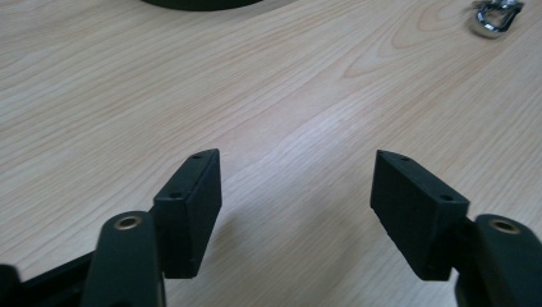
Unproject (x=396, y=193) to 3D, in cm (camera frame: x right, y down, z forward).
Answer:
(3.8, 1.2, 8.3)

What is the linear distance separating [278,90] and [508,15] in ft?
0.557

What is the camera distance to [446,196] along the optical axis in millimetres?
68

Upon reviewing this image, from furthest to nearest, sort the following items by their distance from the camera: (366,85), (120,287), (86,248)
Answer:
(366,85) > (86,248) > (120,287)

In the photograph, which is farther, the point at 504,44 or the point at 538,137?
the point at 504,44

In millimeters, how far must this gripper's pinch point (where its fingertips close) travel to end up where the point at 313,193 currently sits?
16

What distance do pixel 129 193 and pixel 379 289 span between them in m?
0.107

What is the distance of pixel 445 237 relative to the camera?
67mm

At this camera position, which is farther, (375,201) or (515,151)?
(515,151)

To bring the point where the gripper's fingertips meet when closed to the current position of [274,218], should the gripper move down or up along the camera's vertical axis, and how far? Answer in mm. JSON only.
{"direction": "down", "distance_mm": 19}

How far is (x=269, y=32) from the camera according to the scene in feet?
0.595

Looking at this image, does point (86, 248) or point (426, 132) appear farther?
point (426, 132)

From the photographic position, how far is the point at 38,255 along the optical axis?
0.344 feet

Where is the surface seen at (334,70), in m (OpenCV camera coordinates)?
(0.037, -0.049, 0.164)

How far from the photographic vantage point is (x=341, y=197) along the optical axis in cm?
12.1

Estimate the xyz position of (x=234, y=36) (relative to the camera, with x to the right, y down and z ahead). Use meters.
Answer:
(-0.024, -0.076, 0.178)

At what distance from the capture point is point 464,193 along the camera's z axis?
0.123 m

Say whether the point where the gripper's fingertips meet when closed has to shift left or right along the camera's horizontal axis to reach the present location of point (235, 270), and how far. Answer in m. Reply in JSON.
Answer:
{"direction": "left", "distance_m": 0.023}

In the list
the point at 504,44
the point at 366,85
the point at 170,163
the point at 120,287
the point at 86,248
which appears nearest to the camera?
the point at 120,287

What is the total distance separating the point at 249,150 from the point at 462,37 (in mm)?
166

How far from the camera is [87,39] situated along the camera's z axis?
174 mm

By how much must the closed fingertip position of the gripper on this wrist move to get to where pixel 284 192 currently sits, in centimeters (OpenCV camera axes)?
(-0.4, 0.9, 0.8)

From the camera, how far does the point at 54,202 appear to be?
11.6cm

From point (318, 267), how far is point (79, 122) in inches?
5.25

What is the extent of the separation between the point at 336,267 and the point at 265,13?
16.9cm

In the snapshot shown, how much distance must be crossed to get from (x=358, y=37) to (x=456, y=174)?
0.344ft

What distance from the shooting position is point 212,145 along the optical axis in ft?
0.438
